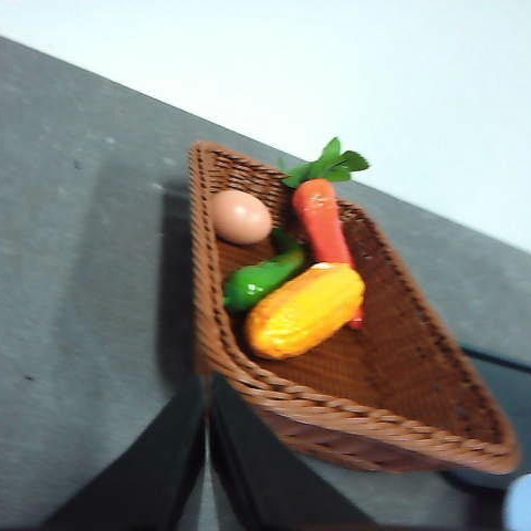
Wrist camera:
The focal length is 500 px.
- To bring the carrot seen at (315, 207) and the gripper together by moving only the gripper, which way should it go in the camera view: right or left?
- Right
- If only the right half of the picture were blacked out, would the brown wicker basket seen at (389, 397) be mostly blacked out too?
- Yes
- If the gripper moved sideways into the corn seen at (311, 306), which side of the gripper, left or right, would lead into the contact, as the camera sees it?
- Right
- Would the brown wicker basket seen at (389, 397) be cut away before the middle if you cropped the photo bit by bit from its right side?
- Yes
